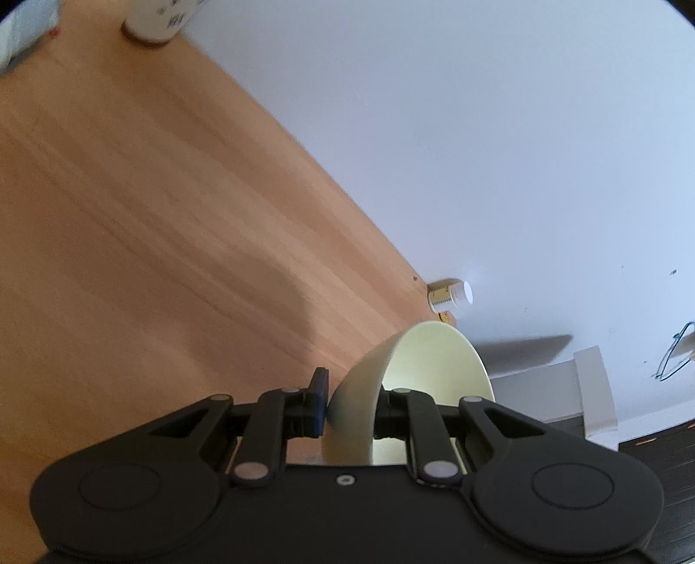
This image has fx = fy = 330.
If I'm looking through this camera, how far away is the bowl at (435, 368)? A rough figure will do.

0.19 m.

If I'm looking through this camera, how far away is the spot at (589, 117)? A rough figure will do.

0.27 m.

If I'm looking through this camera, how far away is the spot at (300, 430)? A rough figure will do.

0.10 m.

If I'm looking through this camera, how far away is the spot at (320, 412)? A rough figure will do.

0.10 m.

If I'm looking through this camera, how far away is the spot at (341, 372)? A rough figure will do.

0.33 m.

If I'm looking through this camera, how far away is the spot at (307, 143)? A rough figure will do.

0.37 m.

